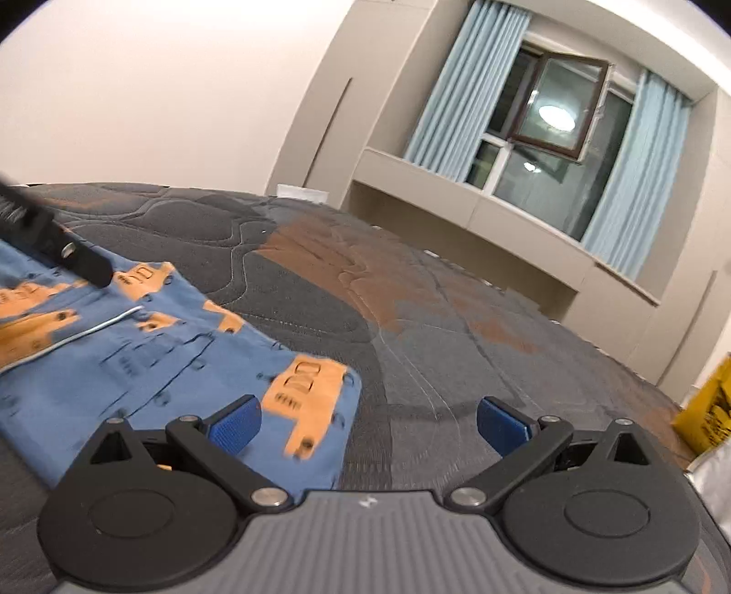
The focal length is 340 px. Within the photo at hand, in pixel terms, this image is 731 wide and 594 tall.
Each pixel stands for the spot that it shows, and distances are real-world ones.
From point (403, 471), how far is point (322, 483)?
0.226 ft

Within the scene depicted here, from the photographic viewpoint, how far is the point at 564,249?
145.7cm

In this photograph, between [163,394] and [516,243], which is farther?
[516,243]

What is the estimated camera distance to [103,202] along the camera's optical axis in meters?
0.390

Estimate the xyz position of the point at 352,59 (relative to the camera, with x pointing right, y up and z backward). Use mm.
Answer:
(-108, 1549, -1599)

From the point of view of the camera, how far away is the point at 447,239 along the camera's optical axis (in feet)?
6.645

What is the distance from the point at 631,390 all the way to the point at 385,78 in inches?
74.09

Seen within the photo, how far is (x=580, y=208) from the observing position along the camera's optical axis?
6.814 ft

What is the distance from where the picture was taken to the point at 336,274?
1.749 ft

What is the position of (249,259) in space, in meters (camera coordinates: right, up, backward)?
(-0.162, 0.078, -0.432)

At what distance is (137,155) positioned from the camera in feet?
3.672

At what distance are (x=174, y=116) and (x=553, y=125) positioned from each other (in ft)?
7.854

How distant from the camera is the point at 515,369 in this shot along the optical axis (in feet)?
1.575

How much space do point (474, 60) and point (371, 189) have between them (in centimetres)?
121.2

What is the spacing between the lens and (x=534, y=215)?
2159 millimetres

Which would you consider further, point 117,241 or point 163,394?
point 117,241

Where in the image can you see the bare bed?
(457, 293)

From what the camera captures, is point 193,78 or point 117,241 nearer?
point 117,241
